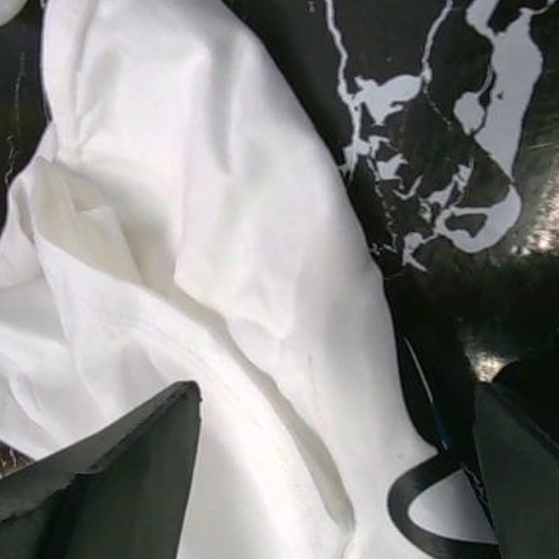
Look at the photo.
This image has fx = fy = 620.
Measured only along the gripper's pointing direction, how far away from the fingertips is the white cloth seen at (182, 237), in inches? roughly 2.5 in
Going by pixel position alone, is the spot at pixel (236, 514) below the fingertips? yes
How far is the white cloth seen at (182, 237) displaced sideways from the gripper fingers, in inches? left by 1.9 in
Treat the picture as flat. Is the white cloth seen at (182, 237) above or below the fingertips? above
